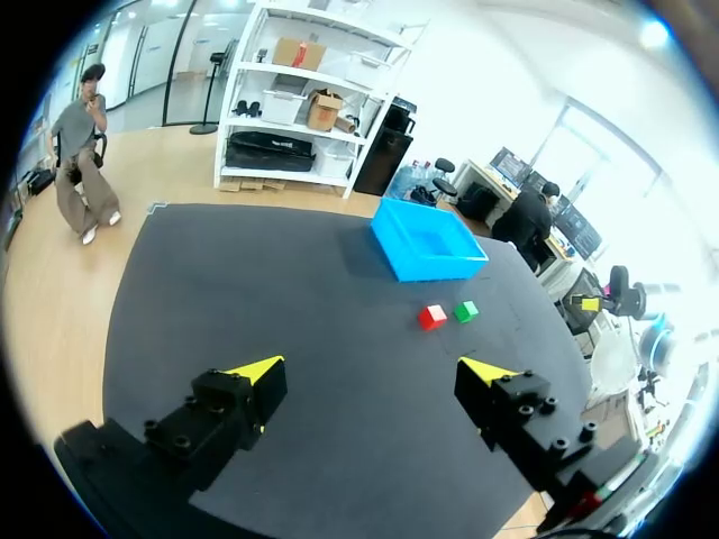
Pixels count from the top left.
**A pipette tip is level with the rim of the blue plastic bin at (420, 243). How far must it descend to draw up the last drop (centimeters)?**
About 6.6 centimetres

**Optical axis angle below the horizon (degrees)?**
About 41 deg

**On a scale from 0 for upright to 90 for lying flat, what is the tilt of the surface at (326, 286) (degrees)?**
About 90 deg

